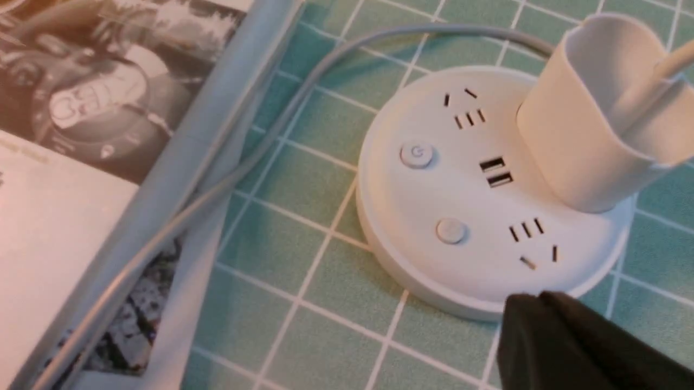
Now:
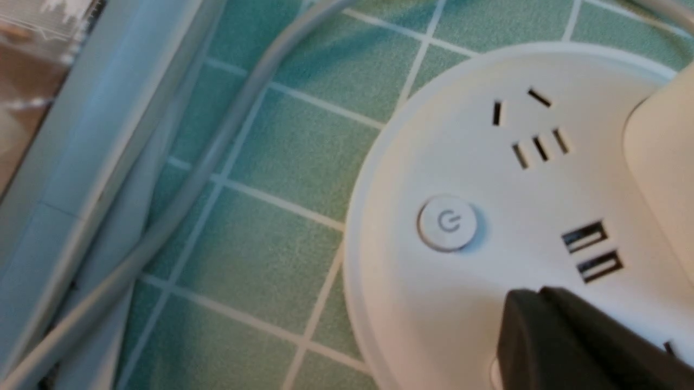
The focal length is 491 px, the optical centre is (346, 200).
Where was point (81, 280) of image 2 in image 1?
[202, 186]
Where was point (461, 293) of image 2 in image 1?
[422, 189]
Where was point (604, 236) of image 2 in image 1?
[503, 165]
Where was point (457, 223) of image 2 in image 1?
[422, 152]
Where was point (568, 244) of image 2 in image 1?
[483, 168]
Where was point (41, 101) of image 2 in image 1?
[199, 79]
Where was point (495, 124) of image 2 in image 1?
[445, 105]
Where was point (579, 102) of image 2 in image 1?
[493, 96]
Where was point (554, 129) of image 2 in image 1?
[478, 109]
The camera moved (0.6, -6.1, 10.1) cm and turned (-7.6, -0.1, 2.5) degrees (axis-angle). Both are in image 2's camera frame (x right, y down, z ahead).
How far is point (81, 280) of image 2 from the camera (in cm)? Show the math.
Same point in image 1: (202, 186)
Lens distortion: small
With the camera's turn undone = (202, 186) rotated by (7.6, 0.1, -2.5) degrees = (199, 127)
Parallax in y = 127 - 280 = -153 px
Pixels from centre = 127 - 200 = -73 px
Depth = (focal length * move down - pixels from centre * move ahead) / parallax = (491 * (-6.1) - (-73) * 10.1) / (-153) = (-2995.1 - (-737.3)) / (-153) = -2257.8 / (-153) = 14.8 cm
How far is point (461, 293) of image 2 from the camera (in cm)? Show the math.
Same point in image 1: (422, 189)
Lens distortion: small
With the camera's turn undone = (422, 189) rotated by (7.6, 0.1, -2.5) degrees = (422, 120)
Parallax in y = 120 - 293 = -173 px
Pixels from centre = 120 - 200 = -80 px
Depth = (focal length * move down - pixels from centre * move ahead) / parallax = (491 * (-6.1) - (-80) * 10.1) / (-173) = (-2995.1 - (-808)) / (-173) = -2187.1 / (-173) = 12.6 cm
